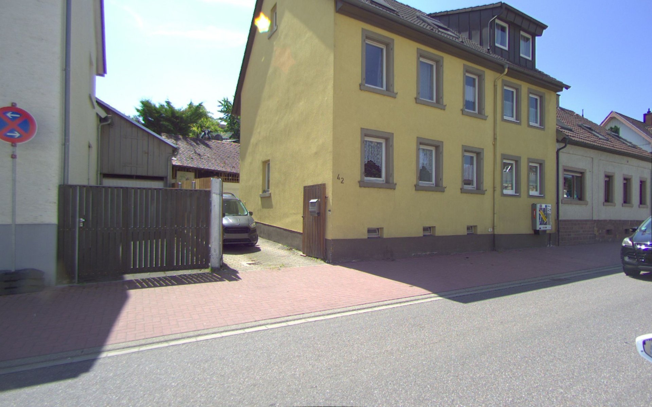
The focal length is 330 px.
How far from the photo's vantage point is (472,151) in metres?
12.3

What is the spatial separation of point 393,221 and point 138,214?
265 inches

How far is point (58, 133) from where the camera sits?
243 inches

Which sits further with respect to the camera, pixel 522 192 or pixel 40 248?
pixel 522 192

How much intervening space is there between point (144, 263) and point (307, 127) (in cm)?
566

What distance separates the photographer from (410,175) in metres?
10.5

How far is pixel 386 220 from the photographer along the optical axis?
998 cm

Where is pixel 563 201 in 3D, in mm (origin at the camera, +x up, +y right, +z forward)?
(194, 10725, 15274)

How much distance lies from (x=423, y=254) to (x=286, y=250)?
4.28 meters

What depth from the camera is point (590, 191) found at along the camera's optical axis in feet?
54.5

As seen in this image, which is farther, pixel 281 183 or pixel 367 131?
pixel 281 183

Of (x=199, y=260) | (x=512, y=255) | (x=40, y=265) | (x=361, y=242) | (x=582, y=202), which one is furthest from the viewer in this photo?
(x=582, y=202)

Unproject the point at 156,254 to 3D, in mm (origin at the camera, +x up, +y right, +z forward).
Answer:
(-977, -3569, 6930)

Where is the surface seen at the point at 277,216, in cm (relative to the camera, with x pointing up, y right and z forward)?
(-38, -182, 1198)

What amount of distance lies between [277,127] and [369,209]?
482 centimetres

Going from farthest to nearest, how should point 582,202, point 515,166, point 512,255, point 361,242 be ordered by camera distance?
point 582,202 → point 515,166 → point 512,255 → point 361,242

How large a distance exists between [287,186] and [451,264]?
5656 mm

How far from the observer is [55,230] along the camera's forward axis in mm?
6130

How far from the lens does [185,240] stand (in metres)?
7.21

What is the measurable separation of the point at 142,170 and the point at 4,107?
29.7 feet

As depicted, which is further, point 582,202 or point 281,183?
point 582,202

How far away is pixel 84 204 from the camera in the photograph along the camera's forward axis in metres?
6.36

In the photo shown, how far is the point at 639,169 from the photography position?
1980 cm
